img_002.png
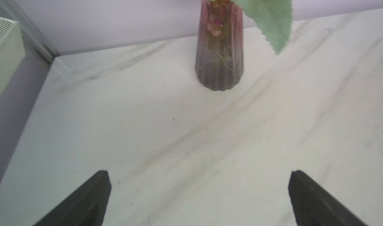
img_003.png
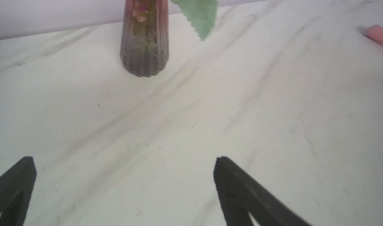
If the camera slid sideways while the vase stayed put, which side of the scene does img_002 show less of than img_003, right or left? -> right
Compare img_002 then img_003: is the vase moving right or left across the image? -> left
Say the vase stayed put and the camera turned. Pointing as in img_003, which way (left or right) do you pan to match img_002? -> left
